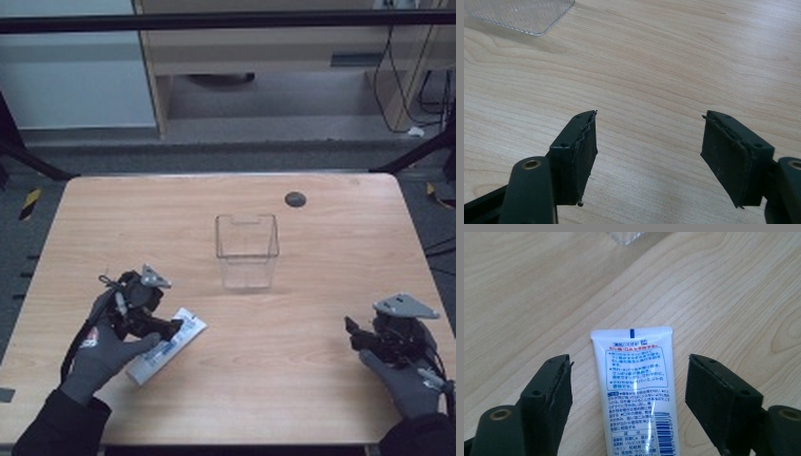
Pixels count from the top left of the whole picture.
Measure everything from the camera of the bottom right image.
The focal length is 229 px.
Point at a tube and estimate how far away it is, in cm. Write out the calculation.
Pixel: (638, 406)
Edge pixels: (603, 409), (675, 404)
Size in pixels = √((675 − 603)² + (409 − 404)²) = 72 px
True size ≈ 4.7 cm
Depth = focal length × true size ÷ size in pixels = 229 × 4.7 ÷ 72 = 14.9 cm
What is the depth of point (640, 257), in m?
0.200
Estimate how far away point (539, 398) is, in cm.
6.8
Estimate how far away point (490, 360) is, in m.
0.178
